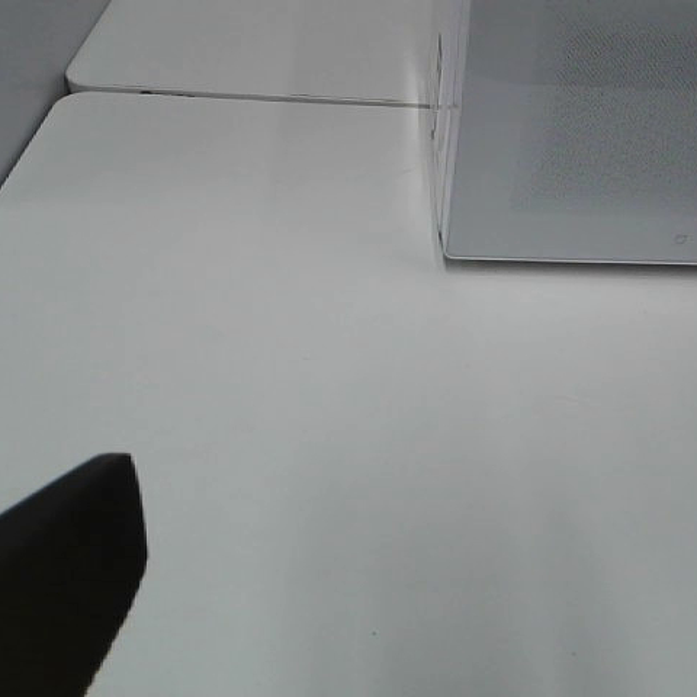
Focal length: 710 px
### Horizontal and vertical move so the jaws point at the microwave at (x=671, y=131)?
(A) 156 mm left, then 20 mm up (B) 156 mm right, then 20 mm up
B

